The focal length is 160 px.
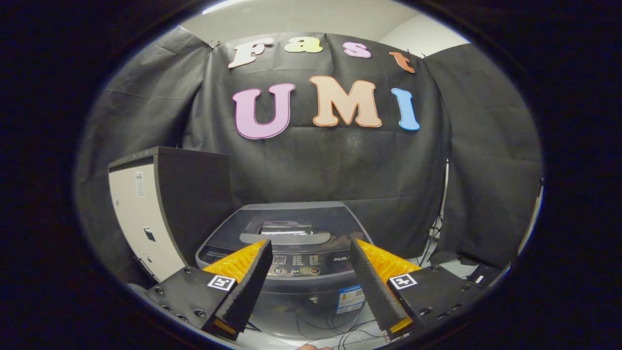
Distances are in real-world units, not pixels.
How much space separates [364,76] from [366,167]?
1.921 ft

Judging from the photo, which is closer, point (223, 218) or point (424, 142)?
point (223, 218)

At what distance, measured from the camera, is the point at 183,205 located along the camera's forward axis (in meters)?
0.257

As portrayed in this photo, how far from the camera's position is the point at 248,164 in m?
0.701

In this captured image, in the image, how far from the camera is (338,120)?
659mm

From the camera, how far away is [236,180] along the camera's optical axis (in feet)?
2.339

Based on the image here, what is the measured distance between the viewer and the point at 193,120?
61.5cm

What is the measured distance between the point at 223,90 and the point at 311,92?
49.0 cm

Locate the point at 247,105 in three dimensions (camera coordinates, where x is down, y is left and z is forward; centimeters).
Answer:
(-42.4, 32.7, 64.6)

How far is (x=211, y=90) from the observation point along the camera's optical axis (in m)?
0.607

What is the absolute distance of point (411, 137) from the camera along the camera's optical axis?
72.0 centimetres

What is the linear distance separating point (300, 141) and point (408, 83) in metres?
0.824

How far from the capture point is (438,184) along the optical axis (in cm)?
77.7

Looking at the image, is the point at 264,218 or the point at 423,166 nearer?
the point at 264,218

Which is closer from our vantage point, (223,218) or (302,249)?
(302,249)

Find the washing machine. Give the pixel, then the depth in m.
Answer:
(296, 253), 0.286 m

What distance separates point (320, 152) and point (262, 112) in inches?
14.07

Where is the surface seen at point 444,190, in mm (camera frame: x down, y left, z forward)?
(72, -881, 810)
